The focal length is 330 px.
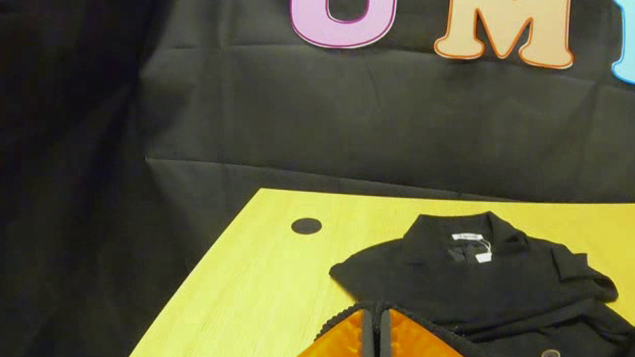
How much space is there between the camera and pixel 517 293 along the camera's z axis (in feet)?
0.995

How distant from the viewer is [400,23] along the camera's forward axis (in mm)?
610

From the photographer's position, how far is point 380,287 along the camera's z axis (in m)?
0.360

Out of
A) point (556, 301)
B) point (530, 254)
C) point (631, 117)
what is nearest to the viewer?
point (556, 301)

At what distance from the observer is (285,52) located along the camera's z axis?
71.4 cm

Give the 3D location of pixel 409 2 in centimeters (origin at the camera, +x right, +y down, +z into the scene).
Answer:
(18.0, -43.4, 58.2)

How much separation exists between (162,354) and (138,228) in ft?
2.015

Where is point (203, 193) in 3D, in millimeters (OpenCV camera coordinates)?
(-319, 47, 863)

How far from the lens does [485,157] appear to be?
657 millimetres

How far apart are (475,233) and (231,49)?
719 mm

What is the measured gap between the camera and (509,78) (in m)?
0.575

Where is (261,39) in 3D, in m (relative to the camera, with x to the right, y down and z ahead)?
(-0.150, -0.379, 0.716)

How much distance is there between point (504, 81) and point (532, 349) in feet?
1.966

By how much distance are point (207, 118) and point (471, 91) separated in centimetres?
64.2

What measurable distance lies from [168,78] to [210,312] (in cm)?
69.2

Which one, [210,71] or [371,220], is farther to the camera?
[210,71]

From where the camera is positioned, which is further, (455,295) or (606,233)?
(606,233)

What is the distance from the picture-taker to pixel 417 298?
0.332 metres

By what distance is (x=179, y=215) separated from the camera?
896 mm

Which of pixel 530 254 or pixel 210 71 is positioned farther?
pixel 210 71

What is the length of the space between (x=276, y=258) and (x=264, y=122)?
450 millimetres

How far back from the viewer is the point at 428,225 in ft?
1.586

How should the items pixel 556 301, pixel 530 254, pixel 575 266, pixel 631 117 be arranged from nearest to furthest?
pixel 556 301 < pixel 575 266 < pixel 530 254 < pixel 631 117
